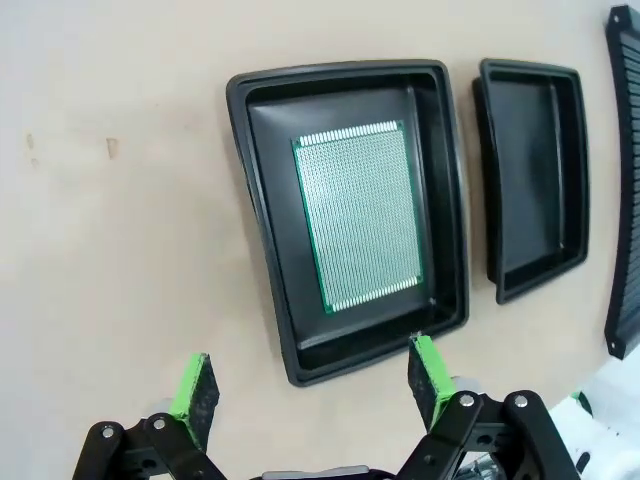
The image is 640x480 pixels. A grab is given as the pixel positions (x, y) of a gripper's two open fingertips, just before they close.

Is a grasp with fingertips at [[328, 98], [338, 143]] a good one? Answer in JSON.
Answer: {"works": false, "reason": "misses"}

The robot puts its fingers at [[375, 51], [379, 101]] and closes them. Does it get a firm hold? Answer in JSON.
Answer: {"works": true}

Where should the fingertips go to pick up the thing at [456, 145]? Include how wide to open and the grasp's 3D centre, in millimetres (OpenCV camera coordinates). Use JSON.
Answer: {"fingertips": [[331, 59], [339, 102]], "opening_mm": 28, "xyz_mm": [10, -99, 204]}

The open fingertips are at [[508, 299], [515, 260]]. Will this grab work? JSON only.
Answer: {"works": true}

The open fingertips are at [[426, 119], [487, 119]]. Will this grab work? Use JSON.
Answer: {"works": false, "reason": "off_balance"}

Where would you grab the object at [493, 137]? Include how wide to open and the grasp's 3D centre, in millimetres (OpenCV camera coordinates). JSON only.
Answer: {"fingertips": [[452, 177], [507, 176]], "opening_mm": 59, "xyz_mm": [124, -52, 252]}

